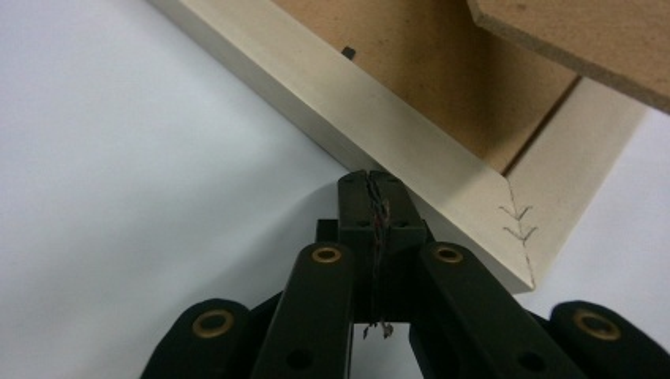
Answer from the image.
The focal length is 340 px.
Q1. Is the spot at pixel [326, 63] less than 30 cm out from the lens? Write 1 for yes and 0 for no.
A1. 1

Q2. Please tell me whether the spot at pixel [301, 46] or the spot at pixel [493, 258] is farther from the camera.
A2. The spot at pixel [301, 46].

Q3. Say which is nearer to the lens: the spot at pixel [119, 258] or the spot at pixel [362, 220].
A3. The spot at pixel [362, 220].

Q4. Can you tell how far the spot at pixel [40, 318] is from the camera?
A4. 10.9 cm.

Q5. Would you say the spot at pixel [223, 270] sits under 20 cm away from the camera? Write 1 for yes and 0 for no.
A5. 1

Q6. Can you measure the spot at pixel [119, 258] to the spot at pixel [493, 258]?
A6. 12.9 cm.

Q7. I'd like to know the distance between the spot at pixel [40, 318] and the spot at pixel [362, 220].
A7. 10.9 cm.

